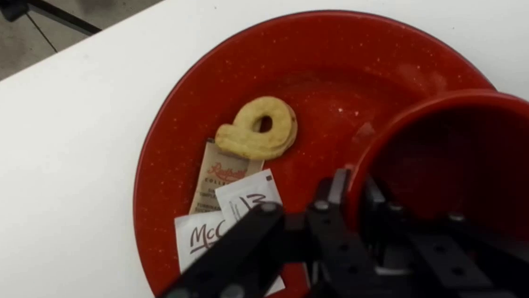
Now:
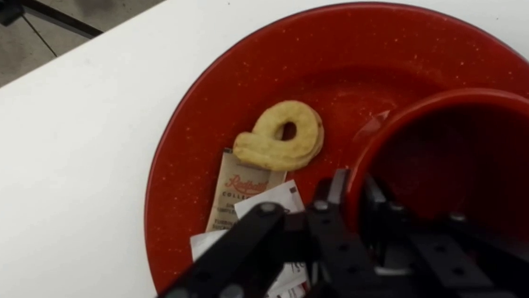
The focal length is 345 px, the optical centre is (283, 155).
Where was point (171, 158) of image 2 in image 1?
[159, 146]
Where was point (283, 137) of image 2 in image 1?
[260, 129]
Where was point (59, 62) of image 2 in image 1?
[57, 58]
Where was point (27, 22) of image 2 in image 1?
[30, 19]
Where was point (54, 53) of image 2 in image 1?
[54, 49]
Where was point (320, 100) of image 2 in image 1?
[295, 97]
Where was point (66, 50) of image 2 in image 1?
[66, 46]
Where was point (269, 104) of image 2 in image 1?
[248, 99]
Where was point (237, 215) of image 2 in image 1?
[218, 201]
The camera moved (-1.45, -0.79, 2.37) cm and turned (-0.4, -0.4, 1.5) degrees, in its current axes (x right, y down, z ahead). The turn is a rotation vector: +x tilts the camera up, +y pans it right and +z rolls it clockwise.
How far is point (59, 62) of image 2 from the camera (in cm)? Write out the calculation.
In image 1: (57, 58)
Lens distortion: small
With the camera's turn undone = (57, 58) rotated by (0.4, 0.4, -1.5) degrees = (58, 62)
Parallax in x = 58 − 59 = -1 px, too small to triangulate
Estimated depth ≈ 24.2 cm
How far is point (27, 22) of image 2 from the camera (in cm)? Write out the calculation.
In image 1: (30, 19)
Lens distortion: small
With the camera's turn undone = (30, 19) rotated by (0.4, 0.4, -1.5) degrees = (30, 24)
Parallax in x = 30 − 27 = 3 px, too small to triangulate
Estimated depth ≈ 113.1 cm
